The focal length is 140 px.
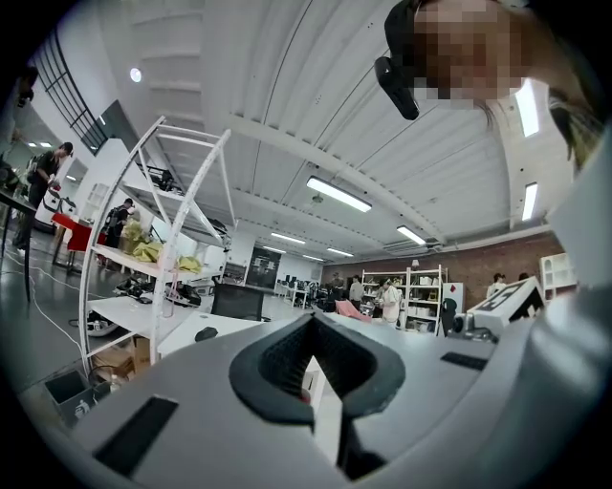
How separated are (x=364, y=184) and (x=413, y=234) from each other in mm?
1836

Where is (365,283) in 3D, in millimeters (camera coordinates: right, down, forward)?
(2223, 1523, 5266)

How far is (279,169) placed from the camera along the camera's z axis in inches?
93.41

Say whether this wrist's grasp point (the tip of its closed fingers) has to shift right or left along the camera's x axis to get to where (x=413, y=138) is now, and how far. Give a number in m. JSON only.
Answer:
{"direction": "right", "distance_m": 1.273}

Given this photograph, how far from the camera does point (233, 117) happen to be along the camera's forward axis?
138.0 centimetres

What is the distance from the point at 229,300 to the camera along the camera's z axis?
4.084 feet

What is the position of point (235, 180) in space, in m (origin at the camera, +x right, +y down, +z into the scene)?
(-1.591, -1.388, 2.847)

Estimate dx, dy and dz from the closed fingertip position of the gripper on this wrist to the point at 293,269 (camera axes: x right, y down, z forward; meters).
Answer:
(-0.610, 0.995, 5.630)

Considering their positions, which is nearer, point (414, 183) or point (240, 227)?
point (414, 183)

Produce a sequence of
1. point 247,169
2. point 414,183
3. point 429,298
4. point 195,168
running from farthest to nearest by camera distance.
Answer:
point 429,298 > point 247,169 > point 414,183 > point 195,168

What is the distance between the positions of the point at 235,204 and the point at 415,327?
6.071m

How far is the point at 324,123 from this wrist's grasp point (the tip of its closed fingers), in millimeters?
2030

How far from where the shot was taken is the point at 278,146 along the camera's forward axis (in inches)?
65.34

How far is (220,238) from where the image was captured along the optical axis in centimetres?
156.6

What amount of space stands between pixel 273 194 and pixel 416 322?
489.8 cm

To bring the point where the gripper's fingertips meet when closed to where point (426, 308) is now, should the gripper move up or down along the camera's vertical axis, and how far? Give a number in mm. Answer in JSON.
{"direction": "down", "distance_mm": 1733}

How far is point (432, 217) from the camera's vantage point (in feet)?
8.574

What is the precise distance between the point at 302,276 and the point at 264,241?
2157mm

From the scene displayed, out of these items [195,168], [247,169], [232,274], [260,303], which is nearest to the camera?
[195,168]

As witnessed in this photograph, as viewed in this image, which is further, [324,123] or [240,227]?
[240,227]

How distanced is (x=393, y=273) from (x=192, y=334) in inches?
202.15

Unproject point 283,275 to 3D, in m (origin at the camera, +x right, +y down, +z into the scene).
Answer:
(-0.958, 1.242, 5.530)

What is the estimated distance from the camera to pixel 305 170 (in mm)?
2297

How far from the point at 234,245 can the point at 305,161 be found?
15.380 ft

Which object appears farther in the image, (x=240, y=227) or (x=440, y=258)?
(x=240, y=227)

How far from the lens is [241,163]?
7.575 feet

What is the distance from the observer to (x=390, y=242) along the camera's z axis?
14.569ft
